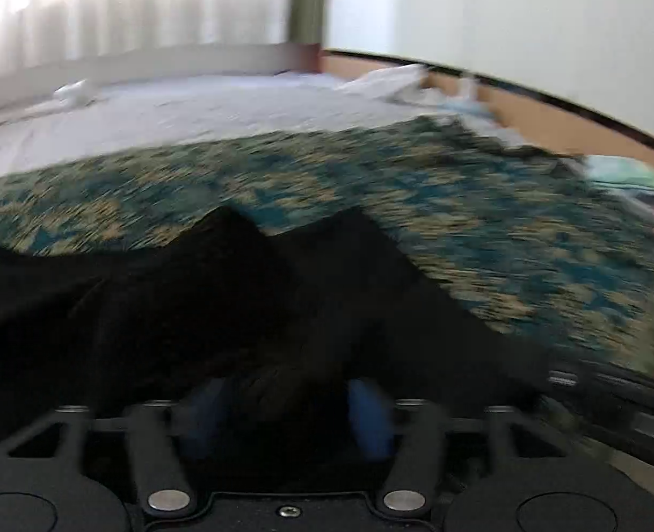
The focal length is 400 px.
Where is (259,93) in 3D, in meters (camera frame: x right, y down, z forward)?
(-0.185, -0.495, 1.060)

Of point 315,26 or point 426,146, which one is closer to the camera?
point 426,146

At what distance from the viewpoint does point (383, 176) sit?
50.5cm

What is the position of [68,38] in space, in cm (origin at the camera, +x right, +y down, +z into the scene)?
(-97.7, -91.5, 114.1)

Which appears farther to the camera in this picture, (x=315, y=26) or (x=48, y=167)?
(x=315, y=26)

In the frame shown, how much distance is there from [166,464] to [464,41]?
1.320m

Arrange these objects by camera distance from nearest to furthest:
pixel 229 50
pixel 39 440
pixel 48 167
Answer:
pixel 39 440, pixel 48 167, pixel 229 50

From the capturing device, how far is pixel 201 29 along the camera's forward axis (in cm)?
144.8

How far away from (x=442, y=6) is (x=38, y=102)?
1.500m

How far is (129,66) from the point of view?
134.7 cm

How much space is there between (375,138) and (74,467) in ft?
2.220

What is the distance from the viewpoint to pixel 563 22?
0.777 m

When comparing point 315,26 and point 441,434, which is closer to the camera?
point 441,434

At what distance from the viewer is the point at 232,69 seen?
1610 millimetres

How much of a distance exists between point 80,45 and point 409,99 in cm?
125.8

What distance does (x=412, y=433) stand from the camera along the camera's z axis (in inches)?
3.29

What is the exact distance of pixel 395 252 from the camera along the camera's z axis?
318 millimetres

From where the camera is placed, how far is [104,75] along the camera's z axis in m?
1.302

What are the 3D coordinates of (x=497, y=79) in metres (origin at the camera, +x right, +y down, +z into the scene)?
(0.512, -0.549, 1.018)

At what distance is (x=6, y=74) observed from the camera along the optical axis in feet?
3.415

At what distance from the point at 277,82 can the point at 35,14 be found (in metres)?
1.031

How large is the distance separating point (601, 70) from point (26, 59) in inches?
74.50

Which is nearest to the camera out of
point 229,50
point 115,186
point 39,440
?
point 39,440
